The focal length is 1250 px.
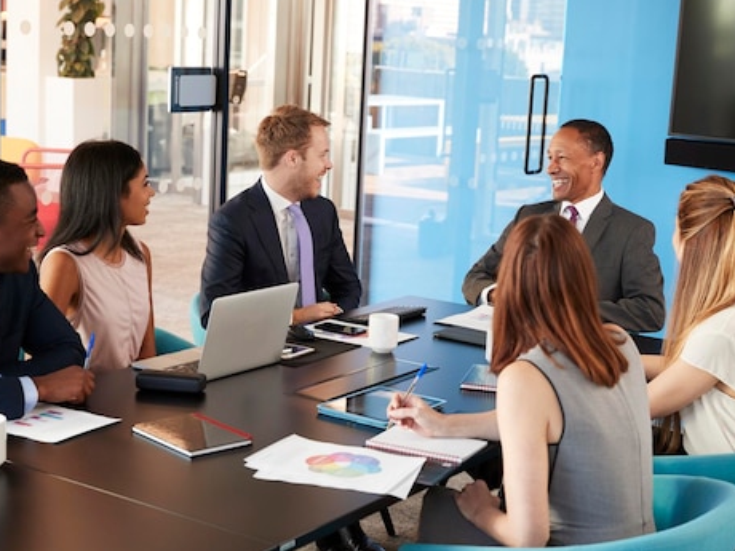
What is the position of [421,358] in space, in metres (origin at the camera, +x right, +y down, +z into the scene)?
(0.16, 0.24, 3.69)

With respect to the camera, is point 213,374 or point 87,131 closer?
point 213,374

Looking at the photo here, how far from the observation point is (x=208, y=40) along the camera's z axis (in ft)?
21.8

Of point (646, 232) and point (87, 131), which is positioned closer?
point (646, 232)

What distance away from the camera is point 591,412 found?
2.44 meters

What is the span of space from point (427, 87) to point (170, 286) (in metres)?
1.95

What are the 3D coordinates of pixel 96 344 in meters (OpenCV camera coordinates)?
(-0.82, 0.21, 3.76)

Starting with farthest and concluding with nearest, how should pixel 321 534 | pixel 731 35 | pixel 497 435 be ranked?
1. pixel 731 35
2. pixel 497 435
3. pixel 321 534

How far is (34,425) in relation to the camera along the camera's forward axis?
283cm

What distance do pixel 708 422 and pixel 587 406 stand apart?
0.90m

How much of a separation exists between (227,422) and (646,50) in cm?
344

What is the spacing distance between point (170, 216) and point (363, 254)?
109 centimetres

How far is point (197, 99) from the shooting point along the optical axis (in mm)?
6533

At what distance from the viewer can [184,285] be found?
7.30 m

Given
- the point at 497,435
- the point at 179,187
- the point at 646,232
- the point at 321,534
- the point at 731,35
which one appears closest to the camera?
the point at 321,534

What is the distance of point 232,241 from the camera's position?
4.31 metres

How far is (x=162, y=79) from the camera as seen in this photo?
6.49 m

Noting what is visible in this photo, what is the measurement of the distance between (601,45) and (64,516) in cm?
414

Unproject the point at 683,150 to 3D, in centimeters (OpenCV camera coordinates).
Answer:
(140, -55, 557)

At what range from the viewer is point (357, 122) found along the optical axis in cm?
696

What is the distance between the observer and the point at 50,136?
6036 millimetres

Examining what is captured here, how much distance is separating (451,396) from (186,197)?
3.89m

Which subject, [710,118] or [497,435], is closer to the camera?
[497,435]
